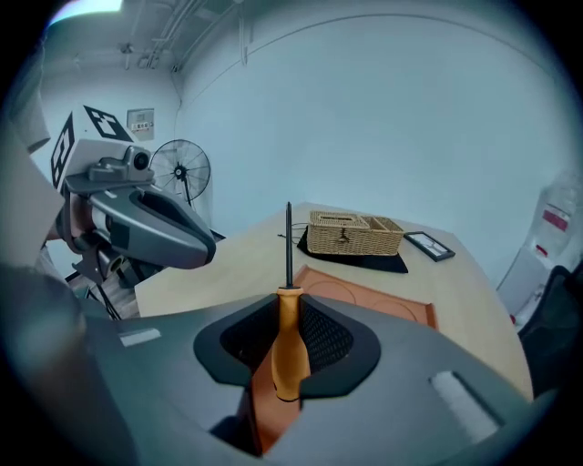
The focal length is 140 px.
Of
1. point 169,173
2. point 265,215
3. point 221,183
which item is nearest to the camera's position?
point 265,215

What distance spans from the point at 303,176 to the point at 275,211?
1.308 ft

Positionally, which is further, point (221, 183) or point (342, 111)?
point (221, 183)

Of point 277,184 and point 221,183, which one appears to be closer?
point 277,184

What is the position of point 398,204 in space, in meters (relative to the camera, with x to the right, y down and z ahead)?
(0.598, -0.145, 0.658)

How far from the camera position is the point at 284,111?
0.78 meters

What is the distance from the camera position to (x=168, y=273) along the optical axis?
30.4 cm

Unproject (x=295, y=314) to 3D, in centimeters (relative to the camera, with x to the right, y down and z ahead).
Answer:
(0.2, 7.0, 10.2)

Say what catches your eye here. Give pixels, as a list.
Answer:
- single screwdriver (287, 360)

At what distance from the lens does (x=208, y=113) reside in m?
1.18

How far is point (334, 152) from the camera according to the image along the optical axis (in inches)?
29.27

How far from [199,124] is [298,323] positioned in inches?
88.65

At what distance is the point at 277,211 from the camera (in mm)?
1149

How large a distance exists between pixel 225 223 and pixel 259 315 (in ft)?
6.01

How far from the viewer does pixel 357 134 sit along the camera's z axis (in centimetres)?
63.5

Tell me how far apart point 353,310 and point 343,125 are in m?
0.91

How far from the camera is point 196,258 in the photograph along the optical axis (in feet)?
0.28

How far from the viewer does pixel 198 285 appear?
0.939ft
